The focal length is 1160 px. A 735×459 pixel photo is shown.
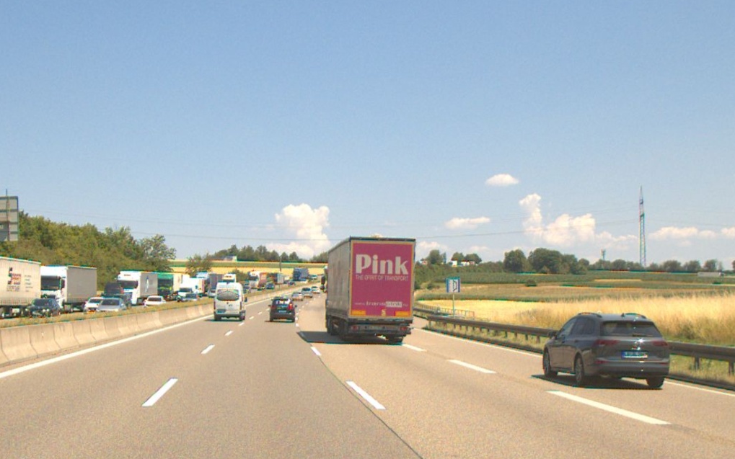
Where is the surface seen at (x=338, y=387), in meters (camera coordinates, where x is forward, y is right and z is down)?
(21.71, -0.53, 2.82)

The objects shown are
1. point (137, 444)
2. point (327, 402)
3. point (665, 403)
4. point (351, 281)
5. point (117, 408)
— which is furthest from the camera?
point (351, 281)

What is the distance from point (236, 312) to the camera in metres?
77.8

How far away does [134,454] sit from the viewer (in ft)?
38.0

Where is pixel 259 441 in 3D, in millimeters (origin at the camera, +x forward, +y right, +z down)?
(13179, -1239, 2308)

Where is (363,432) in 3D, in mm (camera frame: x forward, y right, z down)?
(14161, -56, 2370)

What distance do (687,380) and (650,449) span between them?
13756mm

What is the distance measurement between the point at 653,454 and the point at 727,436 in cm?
253

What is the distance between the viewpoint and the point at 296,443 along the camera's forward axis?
1286cm

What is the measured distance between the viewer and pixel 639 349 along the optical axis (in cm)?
2267

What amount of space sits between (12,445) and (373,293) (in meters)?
32.6

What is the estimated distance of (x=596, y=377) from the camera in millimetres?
23616

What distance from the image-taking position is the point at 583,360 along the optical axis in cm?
2421

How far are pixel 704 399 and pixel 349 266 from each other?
81.0 ft

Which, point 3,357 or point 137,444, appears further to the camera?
point 3,357

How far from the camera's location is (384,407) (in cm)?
1784

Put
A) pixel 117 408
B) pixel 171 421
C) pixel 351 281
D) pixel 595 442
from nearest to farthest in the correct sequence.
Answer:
pixel 595 442
pixel 171 421
pixel 117 408
pixel 351 281

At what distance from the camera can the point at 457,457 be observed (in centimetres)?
1201

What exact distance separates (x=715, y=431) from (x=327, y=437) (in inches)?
207

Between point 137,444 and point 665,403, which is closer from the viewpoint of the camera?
point 137,444

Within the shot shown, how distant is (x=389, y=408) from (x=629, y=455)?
5.63m

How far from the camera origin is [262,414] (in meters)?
16.3

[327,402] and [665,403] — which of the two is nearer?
[327,402]
